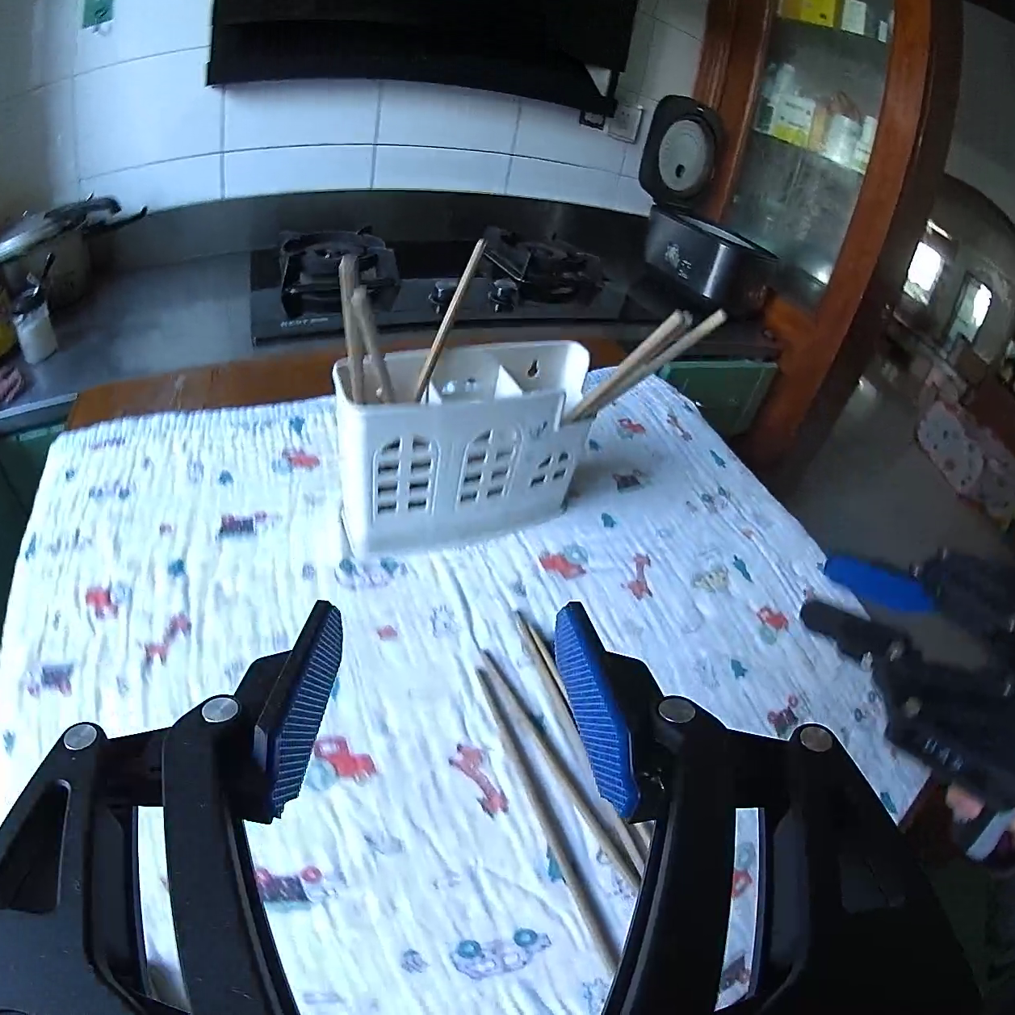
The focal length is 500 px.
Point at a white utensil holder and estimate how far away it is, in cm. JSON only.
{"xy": [482, 459], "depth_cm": 34.5}
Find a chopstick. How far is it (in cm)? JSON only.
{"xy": [468, 273], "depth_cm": 32.2}
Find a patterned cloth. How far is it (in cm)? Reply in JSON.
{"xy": [182, 546], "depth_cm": 36.6}
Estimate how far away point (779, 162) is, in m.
0.849
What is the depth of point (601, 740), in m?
0.082
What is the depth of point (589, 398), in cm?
32.9
